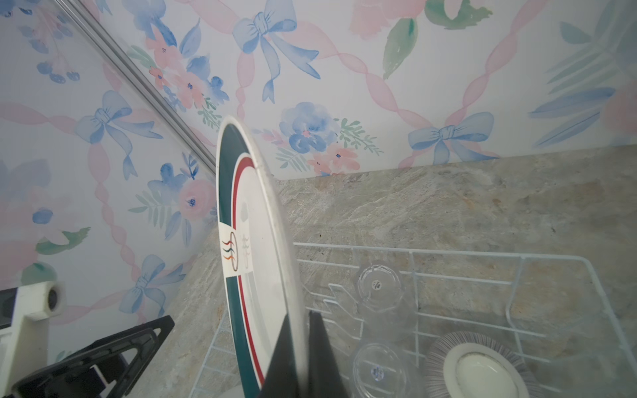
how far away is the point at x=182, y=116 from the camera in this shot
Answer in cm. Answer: 67.9 cm
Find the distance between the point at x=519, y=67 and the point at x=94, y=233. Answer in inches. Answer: 34.7 in
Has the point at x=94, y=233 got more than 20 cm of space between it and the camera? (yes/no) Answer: Yes
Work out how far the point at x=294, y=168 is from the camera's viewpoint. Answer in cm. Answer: 68.5 cm
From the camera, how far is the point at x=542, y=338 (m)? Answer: 0.282 m
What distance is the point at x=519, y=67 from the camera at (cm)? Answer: 34.5 cm
